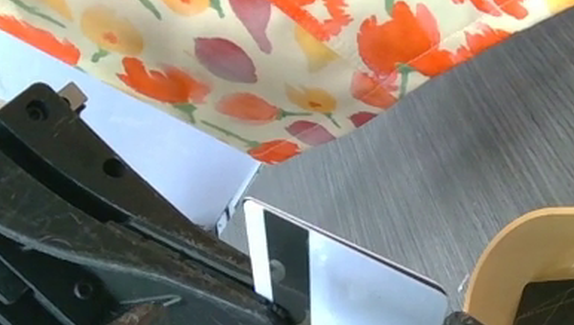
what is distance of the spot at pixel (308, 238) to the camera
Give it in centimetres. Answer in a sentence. It's about 15.6 cm away.
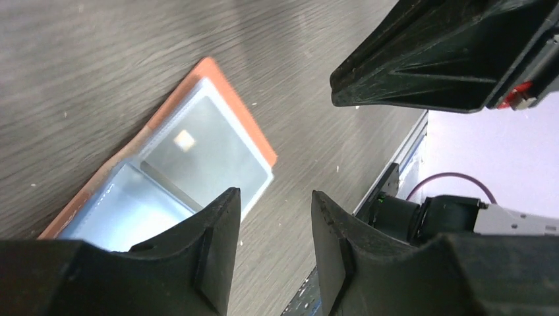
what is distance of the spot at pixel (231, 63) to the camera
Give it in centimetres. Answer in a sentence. It's about 18.7 cm away.
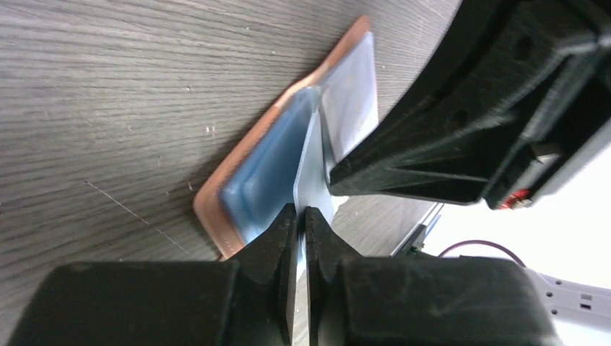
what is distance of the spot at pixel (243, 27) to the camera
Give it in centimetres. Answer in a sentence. It's about 12.0 cm away.
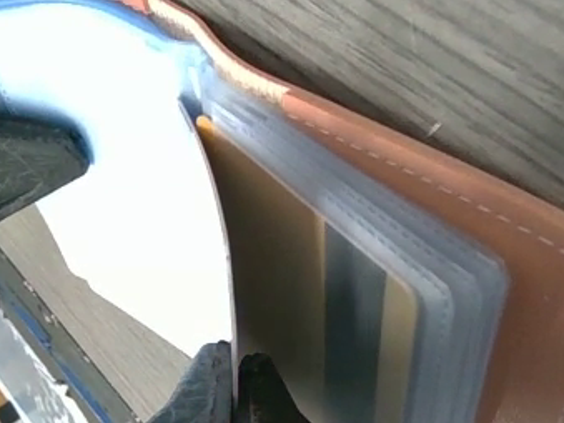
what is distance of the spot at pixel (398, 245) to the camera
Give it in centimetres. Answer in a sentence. It's about 10.4 cm away.
